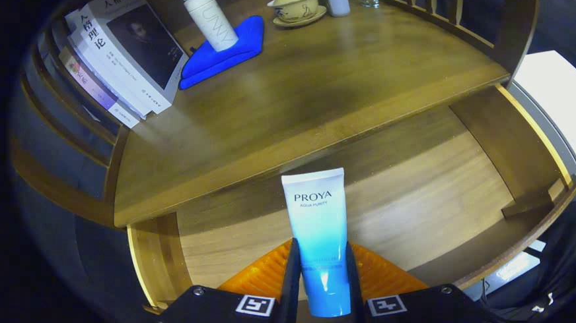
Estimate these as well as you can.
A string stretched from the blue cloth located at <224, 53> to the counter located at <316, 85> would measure 16.1 centimeters.
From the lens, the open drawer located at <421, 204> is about 21.4 centimeters away.
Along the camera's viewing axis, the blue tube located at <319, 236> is 13.0 centimeters out.
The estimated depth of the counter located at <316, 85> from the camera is 19.5 centimeters.
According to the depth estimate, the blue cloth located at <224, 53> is 25.8 centimeters from the camera.
